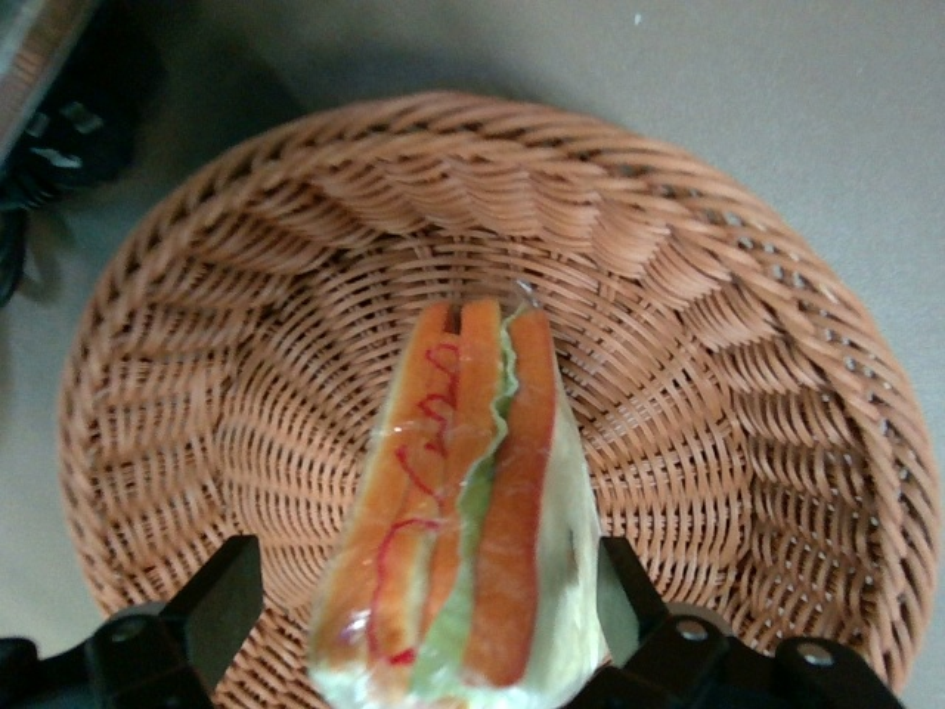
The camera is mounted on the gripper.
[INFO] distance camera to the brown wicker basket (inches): 7.9
